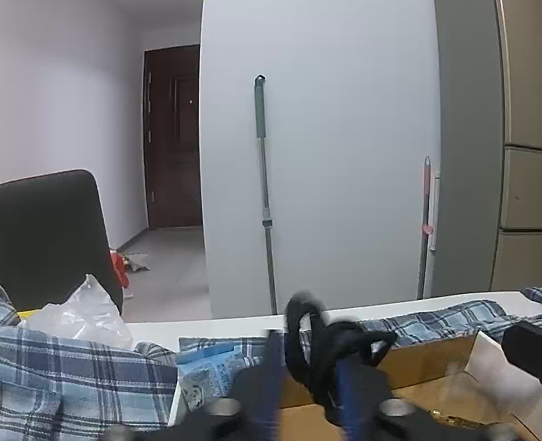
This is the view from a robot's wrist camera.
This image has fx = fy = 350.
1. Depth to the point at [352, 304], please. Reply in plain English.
The camera sees the point at [352, 304] at a depth of 1.39 metres.
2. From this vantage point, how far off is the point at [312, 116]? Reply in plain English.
Measured from the camera, the point at [312, 116] is 1.26 metres away.
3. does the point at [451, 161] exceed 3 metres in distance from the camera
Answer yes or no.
no
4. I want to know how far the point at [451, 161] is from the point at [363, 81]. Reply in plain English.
The point at [451, 161] and the point at [363, 81] sit about 0.45 metres from each other.
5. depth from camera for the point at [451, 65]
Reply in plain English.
The camera is separated from the point at [451, 65] by 1.08 metres.
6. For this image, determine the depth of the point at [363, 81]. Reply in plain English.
In this image, the depth of the point at [363, 81] is roughly 1.22 metres.
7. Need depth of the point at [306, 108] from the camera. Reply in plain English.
The point at [306, 108] has a depth from the camera of 1.25 metres.
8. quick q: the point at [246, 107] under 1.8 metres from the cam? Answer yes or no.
yes
